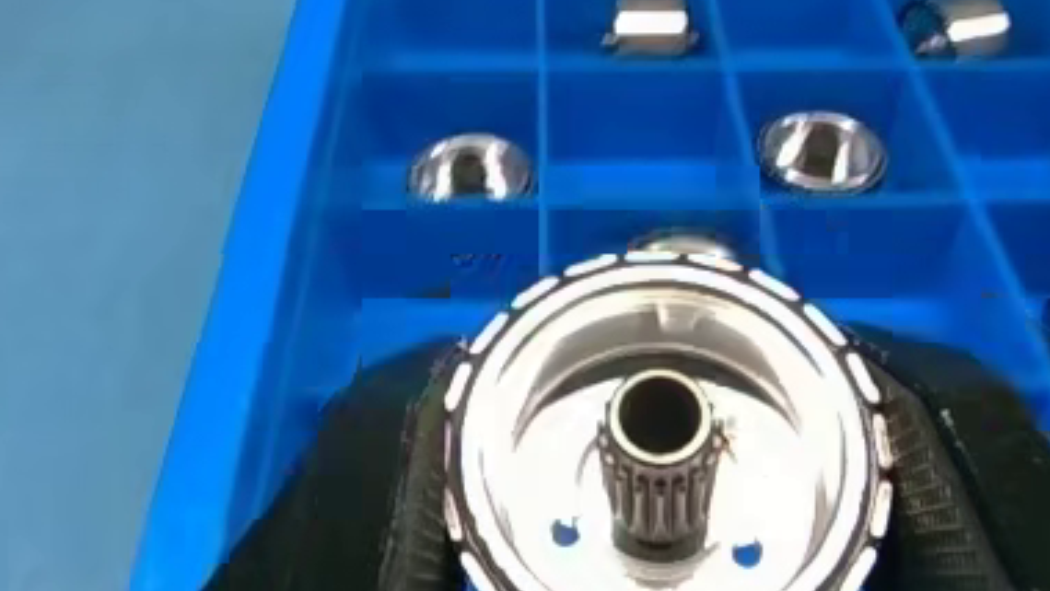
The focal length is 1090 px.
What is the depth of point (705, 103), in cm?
30.6
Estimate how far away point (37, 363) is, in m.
0.31
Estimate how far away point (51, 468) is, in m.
0.28
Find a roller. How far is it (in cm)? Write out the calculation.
Position in the image: (661, 476)
Edge pixels: (451, 483), (888, 483)
Apparent span = 888 − 451 = 437 px
Physical span ≈ 3.3 cm
Depth = focal length × physical span ÷ apparent span = 1090 × 3.3 ÷ 437 = 8.2 cm
